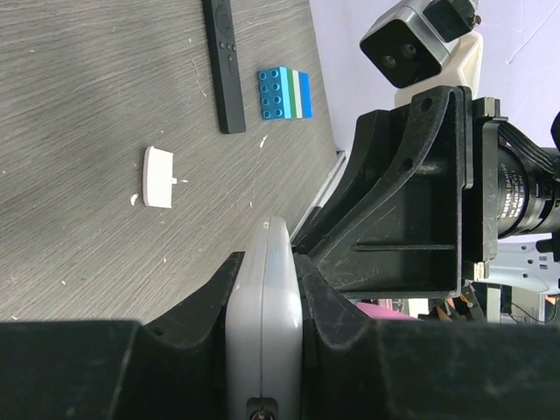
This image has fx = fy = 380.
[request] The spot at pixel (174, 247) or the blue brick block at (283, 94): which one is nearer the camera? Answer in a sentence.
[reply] The closer one is the spot at pixel (174, 247).
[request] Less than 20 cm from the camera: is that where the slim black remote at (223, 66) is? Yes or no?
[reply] No
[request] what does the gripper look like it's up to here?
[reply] Probably tabletop pick-and-place
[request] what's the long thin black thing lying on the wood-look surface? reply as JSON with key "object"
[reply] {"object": "remote control"}
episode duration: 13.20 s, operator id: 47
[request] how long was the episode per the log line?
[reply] 13.20 s
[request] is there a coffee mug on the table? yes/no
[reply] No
